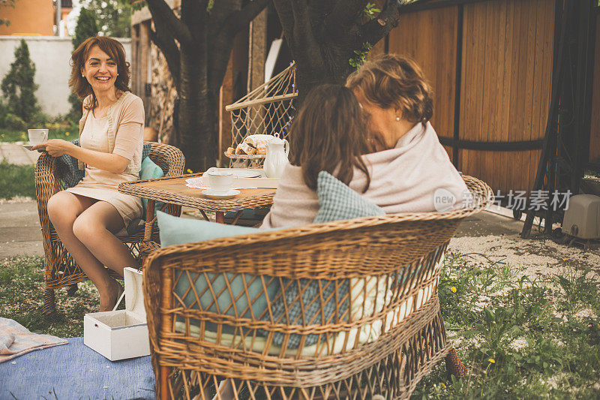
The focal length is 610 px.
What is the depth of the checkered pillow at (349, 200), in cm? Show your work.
Opposite edges: (316, 214), (385, 214)
Actual size ≈ 17.2 cm
Size in the image = 385 - 316 = 69 px
Distance from the camera = focal length * actual size / size in the image = 610 * 17.2 / 69 = 152.1 cm
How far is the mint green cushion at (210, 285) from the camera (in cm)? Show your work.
Opposite edges: (174, 287), (279, 287)
Actual size ≈ 26.2 cm
Size in the image = 279 - 174 = 105 px
Distance from the camera = focal length * actual size / size in the image = 610 * 26.2 / 105 = 152.2 cm
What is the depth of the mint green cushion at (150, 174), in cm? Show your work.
Opposite edges: (152, 160), (155, 209)
Actual size ≈ 25.4 cm
Size in the image = sqrt((155 - 152)^2 + (209 - 160)^2) = 49 px
Distance from the camera = focal length * actual size / size in the image = 610 * 25.4 / 49 = 316.2 cm
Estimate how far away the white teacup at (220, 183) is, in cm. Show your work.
Opposite edges: (207, 177), (234, 177)
Actual size ≈ 10.3 cm
Size in the image = 234 - 207 = 27 px
Distance from the camera = focal length * actual size / size in the image = 610 * 10.3 / 27 = 232.7 cm
